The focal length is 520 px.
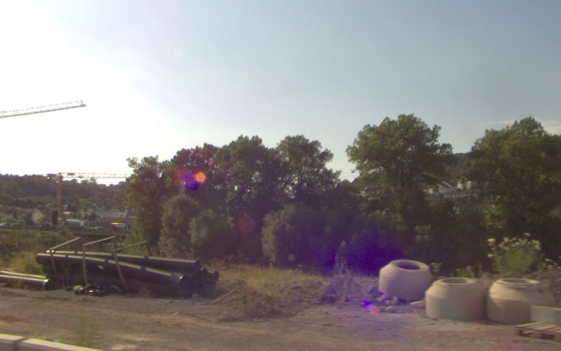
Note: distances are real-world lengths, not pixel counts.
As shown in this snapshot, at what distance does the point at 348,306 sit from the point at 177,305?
4.02m

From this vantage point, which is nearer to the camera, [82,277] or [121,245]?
[82,277]

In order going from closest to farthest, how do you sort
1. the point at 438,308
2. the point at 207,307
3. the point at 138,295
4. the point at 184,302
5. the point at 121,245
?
the point at 438,308 < the point at 207,307 < the point at 184,302 < the point at 138,295 < the point at 121,245

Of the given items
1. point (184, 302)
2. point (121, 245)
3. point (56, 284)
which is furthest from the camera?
point (121, 245)

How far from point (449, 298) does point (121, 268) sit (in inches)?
356

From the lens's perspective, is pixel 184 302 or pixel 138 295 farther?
pixel 138 295

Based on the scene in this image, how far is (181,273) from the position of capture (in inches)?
555

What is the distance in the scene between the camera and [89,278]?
15530 mm

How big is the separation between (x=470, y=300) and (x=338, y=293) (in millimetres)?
3471

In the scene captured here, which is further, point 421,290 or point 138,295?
point 138,295

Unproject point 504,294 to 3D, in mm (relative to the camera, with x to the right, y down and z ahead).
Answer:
(4365, 2242, 10071)

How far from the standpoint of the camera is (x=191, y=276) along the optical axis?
13767mm

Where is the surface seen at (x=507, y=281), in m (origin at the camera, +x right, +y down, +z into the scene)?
(4.69, 2.10, 10.66)

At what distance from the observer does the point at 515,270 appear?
12.1m

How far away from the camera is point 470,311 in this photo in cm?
1033

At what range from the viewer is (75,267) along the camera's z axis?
16031mm

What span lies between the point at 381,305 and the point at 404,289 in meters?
0.67

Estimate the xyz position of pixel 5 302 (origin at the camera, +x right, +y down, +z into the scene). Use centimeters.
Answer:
(-661, 293, 1221)

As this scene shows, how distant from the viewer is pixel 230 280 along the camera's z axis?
14.8 meters

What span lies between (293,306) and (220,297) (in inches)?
117

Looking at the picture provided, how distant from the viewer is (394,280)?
12249 mm

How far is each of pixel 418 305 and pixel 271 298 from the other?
3.31m

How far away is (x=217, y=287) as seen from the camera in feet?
45.7
